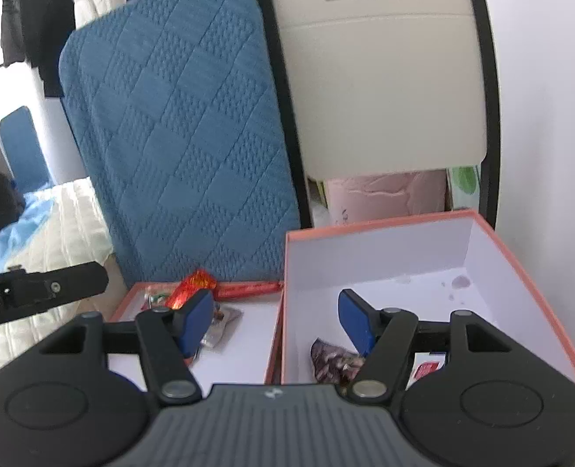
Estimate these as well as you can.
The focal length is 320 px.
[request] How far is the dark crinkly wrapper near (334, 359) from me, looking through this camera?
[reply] 374 mm
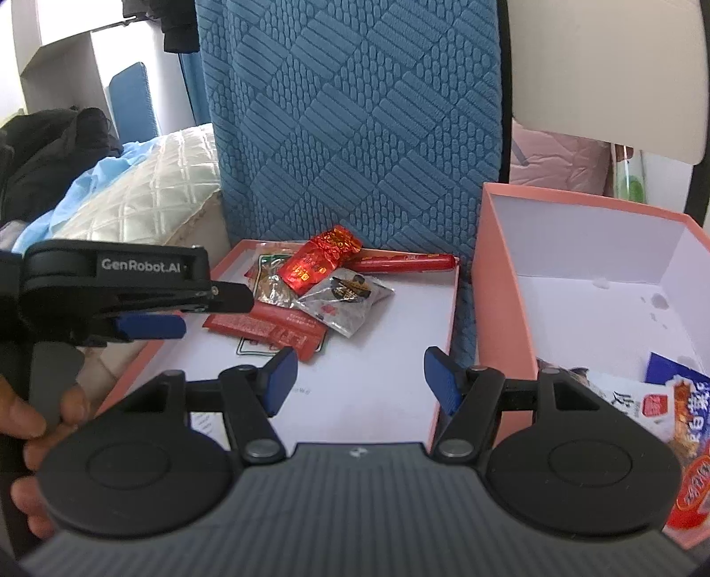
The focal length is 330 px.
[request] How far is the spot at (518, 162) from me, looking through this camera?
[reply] 761 mm
